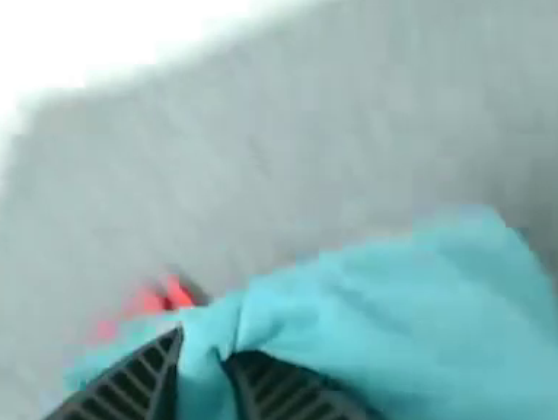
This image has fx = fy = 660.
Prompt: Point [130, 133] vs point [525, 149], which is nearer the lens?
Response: point [525, 149]

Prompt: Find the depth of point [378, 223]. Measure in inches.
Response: 14.4 inches

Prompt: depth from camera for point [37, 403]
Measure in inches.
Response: 17.5 inches

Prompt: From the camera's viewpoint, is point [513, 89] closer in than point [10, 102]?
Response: yes

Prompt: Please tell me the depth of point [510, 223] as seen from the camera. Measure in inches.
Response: 13.0 inches

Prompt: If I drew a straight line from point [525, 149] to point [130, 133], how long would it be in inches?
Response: 11.2 inches

